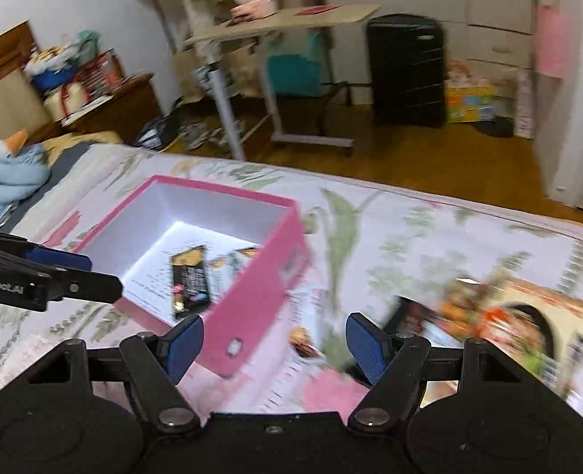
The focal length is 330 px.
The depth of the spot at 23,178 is 83.0 centimeters.
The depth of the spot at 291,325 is 40.3 centimeters.
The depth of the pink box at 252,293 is 35.5 centimeters.
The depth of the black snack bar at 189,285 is 46.1 centimeters.
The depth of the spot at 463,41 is 127.5 centimeters.
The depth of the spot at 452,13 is 118.8 centimeters.
